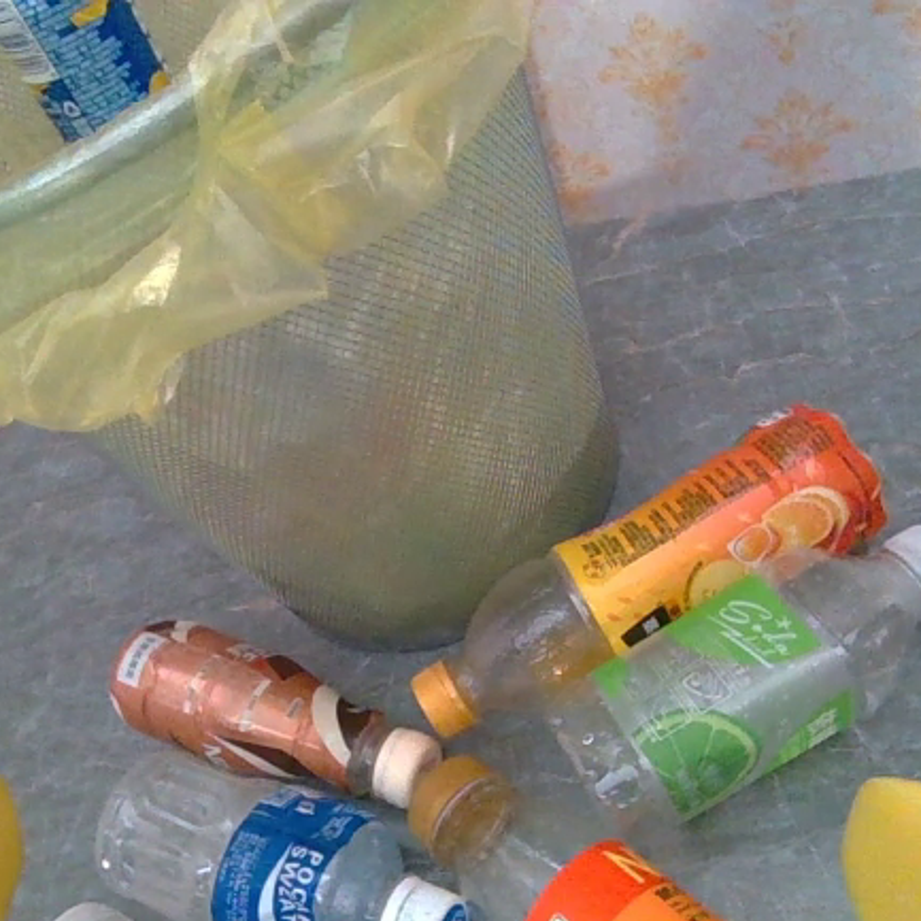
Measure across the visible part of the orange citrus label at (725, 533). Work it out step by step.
Actual size: about 12.2 cm
Edges: (591, 614), (863, 451)
Apparent size = sqrt((863 - 591)^2 + (614 - 451)^2) = 317 px
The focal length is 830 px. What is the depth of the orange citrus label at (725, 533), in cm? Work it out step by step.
Depth = focal length * actual size / apparent size = 830 * 12.2 / 317 = 31.9 cm
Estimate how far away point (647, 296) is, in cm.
50.6
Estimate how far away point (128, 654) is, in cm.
40.2
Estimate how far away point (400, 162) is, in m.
0.23
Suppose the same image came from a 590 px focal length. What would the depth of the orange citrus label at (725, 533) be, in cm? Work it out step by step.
Depth = focal length * actual size / apparent size = 590 * 12.2 / 317 = 22.7 cm
